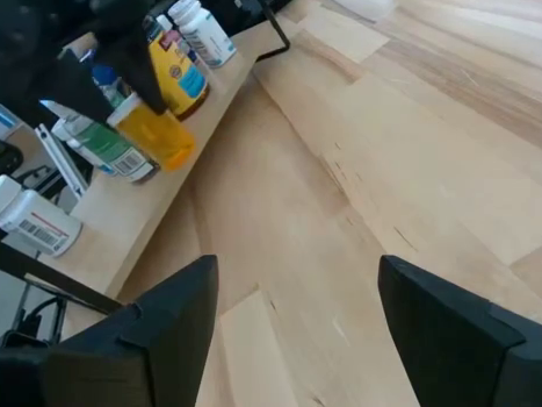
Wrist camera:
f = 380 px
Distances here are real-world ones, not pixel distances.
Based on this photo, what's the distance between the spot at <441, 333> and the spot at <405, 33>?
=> 38.2 centimetres
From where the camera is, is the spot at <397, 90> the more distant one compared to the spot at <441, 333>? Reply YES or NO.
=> YES
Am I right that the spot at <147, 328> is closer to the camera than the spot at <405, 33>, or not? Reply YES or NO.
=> YES
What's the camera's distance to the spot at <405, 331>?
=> 9.1 centimetres
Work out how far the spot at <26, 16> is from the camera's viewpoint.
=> 22.5 centimetres
